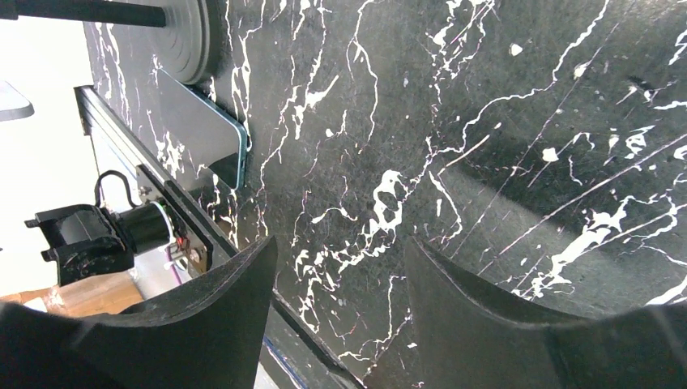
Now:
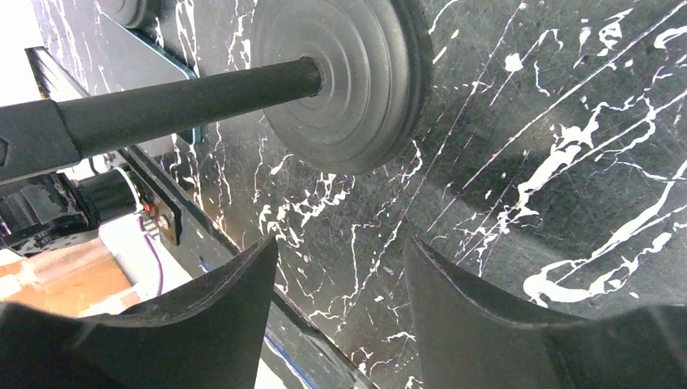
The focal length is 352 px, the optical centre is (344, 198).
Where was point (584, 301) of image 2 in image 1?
hidden
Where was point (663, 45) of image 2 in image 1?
[681, 157]
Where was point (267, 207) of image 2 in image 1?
[305, 251]
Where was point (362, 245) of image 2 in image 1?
[399, 295]
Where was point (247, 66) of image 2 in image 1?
[297, 127]
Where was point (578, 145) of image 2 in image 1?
[608, 228]
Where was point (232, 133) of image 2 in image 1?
[275, 182]
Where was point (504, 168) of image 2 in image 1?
[539, 240]
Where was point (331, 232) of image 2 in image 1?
[368, 280]
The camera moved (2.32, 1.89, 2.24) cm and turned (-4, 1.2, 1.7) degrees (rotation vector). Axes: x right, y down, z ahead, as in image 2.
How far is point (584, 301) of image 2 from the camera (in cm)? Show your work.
Same point in image 1: hidden, so can't triangulate
Estimated depth ≈ 15.1 cm
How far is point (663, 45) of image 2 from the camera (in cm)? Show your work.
Same point in image 1: (681, 157)
Lens distortion: small
Without the rotation = (681, 157) rotated by (4, -1.2, -1.7) degrees = (669, 123)
Shift in y = 123 − 45 = 78 px
Pixels from centre = 123 − 198 = -75 px
Depth = (focal length × move down − pixels from centre × move ahead) ÷ shift = (352 × 1.89 − (-75) × 2.24) ÷ 78 = (665.28 − (-168)) ÷ 78 = 833.28 ÷ 78 = 10.7 cm
